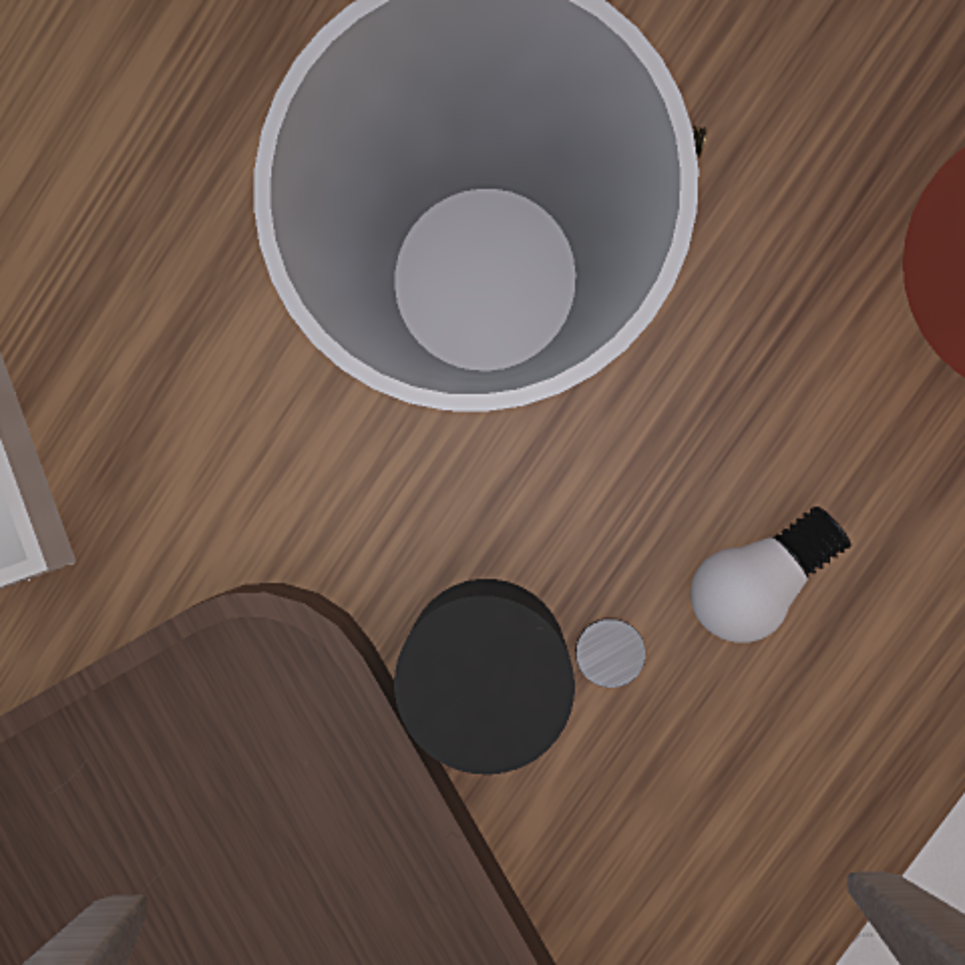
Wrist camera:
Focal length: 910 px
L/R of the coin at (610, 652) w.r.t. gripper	right
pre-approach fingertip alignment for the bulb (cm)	right: 7, then up: 2
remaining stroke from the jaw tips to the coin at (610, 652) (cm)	12
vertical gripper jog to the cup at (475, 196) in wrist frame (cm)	up: 12
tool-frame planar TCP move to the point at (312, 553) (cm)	left: 4, then up: 2
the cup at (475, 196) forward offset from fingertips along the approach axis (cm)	13
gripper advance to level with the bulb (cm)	10
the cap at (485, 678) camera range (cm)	22
